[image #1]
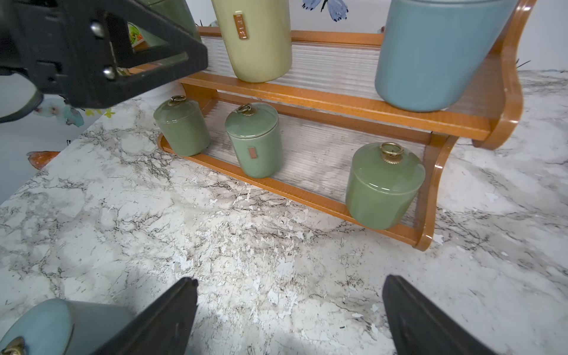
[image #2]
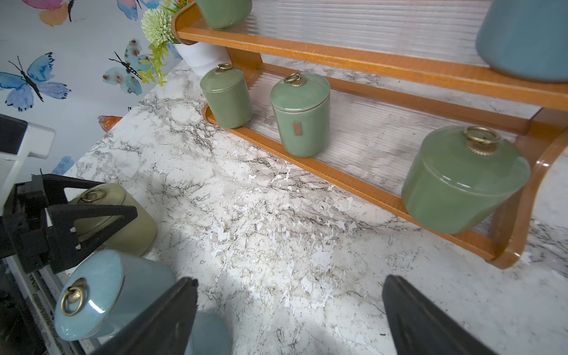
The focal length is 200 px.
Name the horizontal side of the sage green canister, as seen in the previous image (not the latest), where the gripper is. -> Left.
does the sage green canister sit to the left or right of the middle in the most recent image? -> Right.
